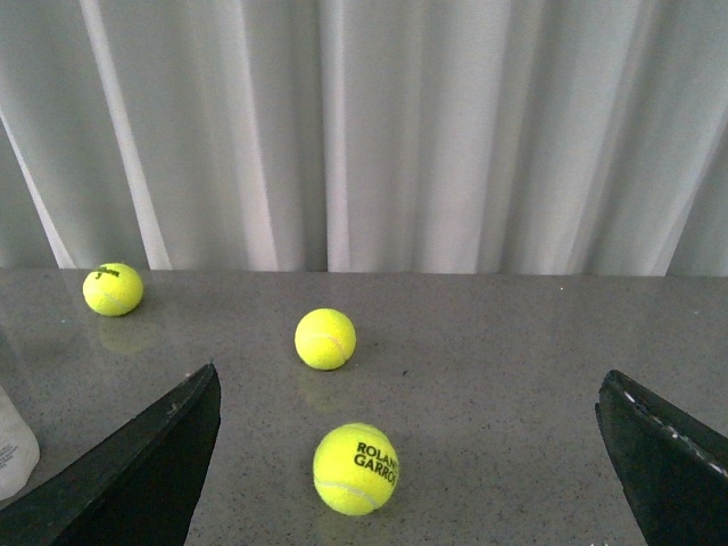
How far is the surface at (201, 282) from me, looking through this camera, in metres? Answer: Roughly 0.685 metres
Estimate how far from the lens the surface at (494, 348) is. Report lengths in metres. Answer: Roughly 0.549 metres
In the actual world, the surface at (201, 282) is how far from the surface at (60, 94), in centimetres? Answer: Roughly 30.9 centimetres
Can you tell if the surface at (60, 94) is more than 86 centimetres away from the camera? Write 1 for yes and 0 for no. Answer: 0
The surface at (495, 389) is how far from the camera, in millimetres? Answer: Roughly 488 millimetres
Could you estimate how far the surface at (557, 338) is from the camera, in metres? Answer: Roughly 0.570 metres
